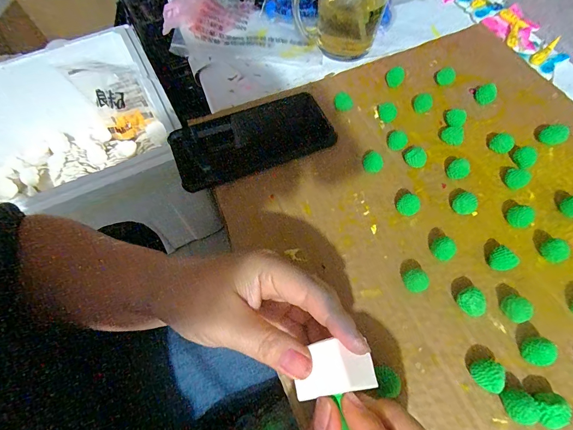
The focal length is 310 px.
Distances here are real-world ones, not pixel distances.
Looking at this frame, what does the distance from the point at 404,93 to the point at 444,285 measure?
0.741ft

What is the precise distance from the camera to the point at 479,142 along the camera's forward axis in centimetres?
32.8

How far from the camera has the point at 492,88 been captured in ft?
1.135

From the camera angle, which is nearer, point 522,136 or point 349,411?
point 349,411

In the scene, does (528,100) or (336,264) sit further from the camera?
(528,100)

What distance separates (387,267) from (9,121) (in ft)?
3.253

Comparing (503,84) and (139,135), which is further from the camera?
(139,135)

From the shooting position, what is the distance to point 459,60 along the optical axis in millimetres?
382

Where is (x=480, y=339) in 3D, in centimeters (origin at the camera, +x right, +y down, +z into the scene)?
(14.8, 9.5, 23.8)

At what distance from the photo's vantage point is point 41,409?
0.281m

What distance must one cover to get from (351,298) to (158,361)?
0.212m

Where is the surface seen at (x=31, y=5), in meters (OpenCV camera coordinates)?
(-0.800, -0.659, 0.984)

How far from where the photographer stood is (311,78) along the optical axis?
38.2 cm

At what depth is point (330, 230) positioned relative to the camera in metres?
0.285

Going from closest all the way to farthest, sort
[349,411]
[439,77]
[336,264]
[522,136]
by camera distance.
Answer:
1. [349,411]
2. [336,264]
3. [522,136]
4. [439,77]

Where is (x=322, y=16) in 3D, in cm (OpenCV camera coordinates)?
(4.3, -23.7, 37.4)

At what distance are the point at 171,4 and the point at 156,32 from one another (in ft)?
1.129

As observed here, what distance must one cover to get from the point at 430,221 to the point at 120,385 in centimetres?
34.0

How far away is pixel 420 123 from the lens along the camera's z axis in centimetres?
34.4

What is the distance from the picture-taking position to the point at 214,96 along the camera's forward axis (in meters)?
0.375

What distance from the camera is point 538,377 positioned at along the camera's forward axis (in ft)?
0.738

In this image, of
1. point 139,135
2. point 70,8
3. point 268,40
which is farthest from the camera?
point 70,8

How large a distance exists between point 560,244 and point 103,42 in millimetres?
884
